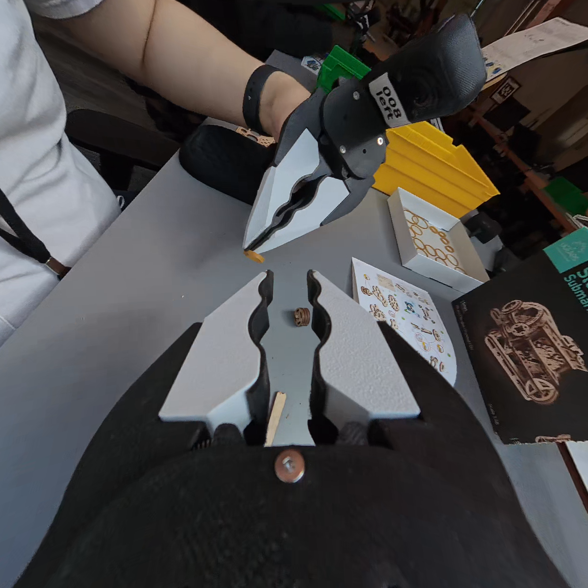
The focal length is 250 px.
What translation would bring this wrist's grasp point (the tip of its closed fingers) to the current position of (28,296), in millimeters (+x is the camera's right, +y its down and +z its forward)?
(-209, 15, 42)

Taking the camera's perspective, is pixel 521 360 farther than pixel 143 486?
Yes

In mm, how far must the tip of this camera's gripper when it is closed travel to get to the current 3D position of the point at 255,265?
129

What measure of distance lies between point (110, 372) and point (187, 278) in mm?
96

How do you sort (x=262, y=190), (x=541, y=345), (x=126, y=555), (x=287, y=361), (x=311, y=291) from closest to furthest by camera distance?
(x=126, y=555) < (x=311, y=291) < (x=262, y=190) < (x=287, y=361) < (x=541, y=345)

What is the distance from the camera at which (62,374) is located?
0.160m

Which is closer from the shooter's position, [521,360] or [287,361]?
[287,361]

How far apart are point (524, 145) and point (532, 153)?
4.12 inches

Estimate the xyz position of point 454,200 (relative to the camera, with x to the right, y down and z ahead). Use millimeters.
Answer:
(338, -196, 519)

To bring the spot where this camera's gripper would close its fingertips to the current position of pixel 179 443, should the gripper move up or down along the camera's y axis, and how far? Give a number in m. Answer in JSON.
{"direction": "down", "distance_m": 0.048}

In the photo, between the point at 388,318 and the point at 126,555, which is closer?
the point at 126,555

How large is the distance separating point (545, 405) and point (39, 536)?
40.8cm

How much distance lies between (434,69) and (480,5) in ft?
23.698

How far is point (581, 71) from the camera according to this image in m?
3.673

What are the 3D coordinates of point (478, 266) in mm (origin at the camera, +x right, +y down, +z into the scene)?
(342, -51, 458)

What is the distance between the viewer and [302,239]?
33.1cm

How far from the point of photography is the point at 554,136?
4115 mm

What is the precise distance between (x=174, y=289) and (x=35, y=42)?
217mm

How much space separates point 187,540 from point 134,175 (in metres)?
1.407

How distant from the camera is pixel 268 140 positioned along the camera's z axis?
427 mm

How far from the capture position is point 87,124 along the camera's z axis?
414mm

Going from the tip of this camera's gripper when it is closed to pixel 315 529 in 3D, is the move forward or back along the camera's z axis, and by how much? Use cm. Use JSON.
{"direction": "back", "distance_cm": 11.1}

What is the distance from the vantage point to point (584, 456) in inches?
12.85

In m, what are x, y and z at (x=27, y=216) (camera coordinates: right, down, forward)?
(-0.210, -0.061, 0.194)

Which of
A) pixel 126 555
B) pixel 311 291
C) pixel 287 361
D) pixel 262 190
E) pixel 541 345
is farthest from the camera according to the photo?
pixel 541 345

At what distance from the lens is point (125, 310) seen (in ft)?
0.639

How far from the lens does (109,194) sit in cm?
27.2
